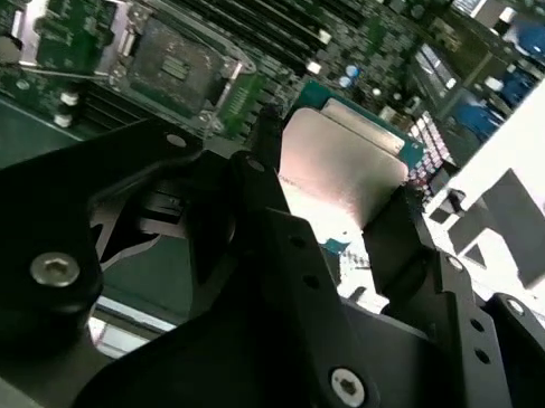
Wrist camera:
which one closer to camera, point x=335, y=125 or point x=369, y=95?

point x=335, y=125

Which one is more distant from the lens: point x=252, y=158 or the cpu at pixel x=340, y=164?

cpu at pixel x=340, y=164

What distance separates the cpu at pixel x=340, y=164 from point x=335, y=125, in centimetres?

1.4

